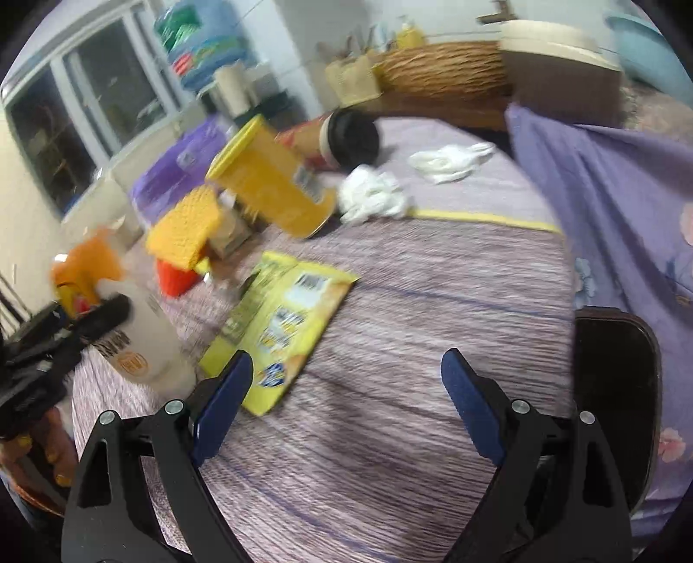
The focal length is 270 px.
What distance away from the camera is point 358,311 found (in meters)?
0.184

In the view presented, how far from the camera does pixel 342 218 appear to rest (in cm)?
25.7

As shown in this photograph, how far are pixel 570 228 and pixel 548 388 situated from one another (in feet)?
1.434

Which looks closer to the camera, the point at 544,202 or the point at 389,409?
the point at 389,409

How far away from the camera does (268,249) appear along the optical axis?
0.892 ft

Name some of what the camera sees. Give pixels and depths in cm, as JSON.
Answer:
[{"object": "yellow packet", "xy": [282, 321], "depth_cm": 19.3}, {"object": "yellow can", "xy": [273, 195], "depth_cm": 21.4}, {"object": "black-lidded can", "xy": [347, 139], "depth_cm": 27.0}, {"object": "tabletop", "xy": [412, 312], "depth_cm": 17.0}]

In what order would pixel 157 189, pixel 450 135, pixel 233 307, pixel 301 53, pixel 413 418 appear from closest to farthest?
pixel 413 418 → pixel 233 307 → pixel 157 189 → pixel 450 135 → pixel 301 53

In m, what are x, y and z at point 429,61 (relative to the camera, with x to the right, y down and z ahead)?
(0.168, -0.449, 0.389)

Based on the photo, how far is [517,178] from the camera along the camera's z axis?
22.4cm

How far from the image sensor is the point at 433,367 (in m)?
0.141

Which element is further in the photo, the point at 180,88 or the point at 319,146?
the point at 180,88

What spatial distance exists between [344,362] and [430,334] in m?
0.056

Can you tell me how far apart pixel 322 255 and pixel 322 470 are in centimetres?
17.3

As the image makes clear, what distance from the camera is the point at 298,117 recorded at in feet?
2.643

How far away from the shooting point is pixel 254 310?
0.211 metres

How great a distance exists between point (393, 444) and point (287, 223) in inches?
7.79

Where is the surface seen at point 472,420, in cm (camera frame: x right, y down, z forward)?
(4.4, 5.0, 7.7)

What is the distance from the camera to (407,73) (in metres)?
0.449
